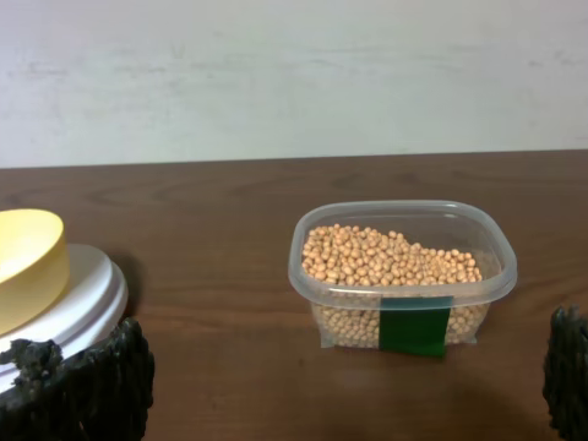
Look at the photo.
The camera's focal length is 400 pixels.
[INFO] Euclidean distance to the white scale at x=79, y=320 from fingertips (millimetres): 269
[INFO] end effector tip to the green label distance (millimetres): 182
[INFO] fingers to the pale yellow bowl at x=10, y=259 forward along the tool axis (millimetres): 205
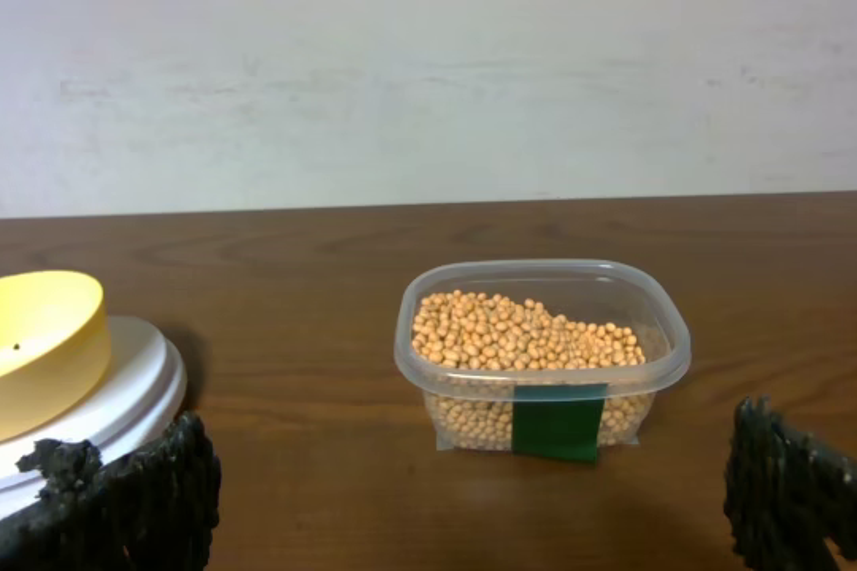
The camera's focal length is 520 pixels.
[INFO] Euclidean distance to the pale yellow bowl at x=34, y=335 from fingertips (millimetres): 352
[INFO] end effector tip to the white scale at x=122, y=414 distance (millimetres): 269
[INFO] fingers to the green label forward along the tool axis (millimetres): 141
